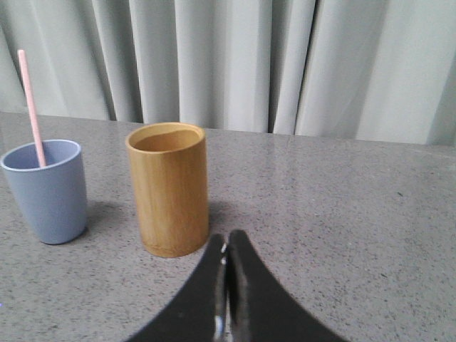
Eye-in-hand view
Is there more horizontal room between the blue cup and the left edge of the photo than between it and the right edge? Answer: no
Which side of the frame should the arm head for if it wants to touch the blue cup: left or right? Answer: left
